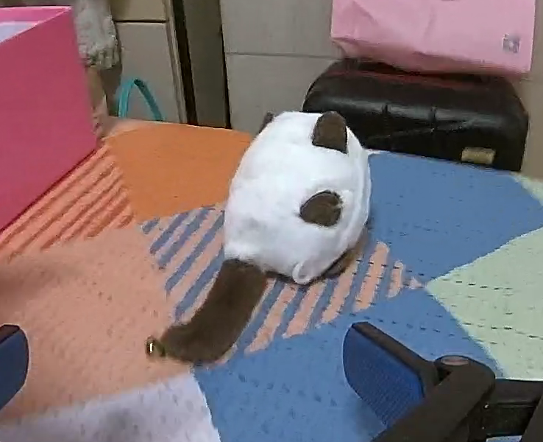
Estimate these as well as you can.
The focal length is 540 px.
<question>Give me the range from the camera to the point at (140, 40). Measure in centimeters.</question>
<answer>Roughly 119.5 cm</answer>
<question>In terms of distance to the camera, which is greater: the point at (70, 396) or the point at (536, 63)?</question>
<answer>The point at (536, 63)</answer>
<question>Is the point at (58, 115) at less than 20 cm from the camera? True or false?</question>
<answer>False</answer>
